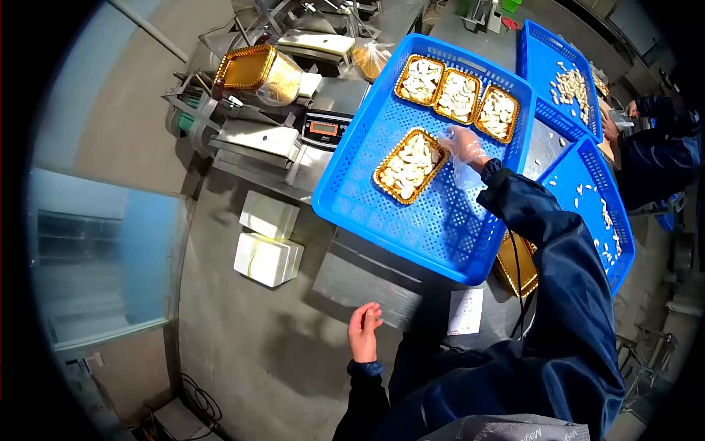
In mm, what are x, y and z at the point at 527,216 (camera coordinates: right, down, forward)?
(255, -6, 299)

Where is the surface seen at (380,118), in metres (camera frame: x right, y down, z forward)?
(0.031, -0.276, 0.572)

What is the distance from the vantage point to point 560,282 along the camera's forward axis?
196 millimetres

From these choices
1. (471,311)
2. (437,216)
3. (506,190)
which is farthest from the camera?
(471,311)

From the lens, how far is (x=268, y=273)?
3.520ft

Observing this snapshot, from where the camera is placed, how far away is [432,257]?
0.528m

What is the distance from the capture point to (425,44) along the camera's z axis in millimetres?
509

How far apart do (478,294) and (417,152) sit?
0.451m

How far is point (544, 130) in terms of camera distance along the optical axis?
609mm

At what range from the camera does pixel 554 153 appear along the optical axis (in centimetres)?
60.4

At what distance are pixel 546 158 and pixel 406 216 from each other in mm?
593

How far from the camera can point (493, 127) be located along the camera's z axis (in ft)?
1.733

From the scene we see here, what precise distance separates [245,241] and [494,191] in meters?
1.215

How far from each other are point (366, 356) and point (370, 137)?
0.519 metres

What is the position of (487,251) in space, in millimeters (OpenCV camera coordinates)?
(262, 69, 449)

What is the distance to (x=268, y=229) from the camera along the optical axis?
123.0 cm

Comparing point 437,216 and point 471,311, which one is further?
point 471,311

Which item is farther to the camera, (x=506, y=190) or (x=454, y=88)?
(x=454, y=88)

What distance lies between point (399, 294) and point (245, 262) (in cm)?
89.4

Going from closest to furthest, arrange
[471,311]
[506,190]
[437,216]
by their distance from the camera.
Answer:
[506,190] < [437,216] < [471,311]

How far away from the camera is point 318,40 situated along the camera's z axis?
0.584 m

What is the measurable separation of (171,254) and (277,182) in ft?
5.755
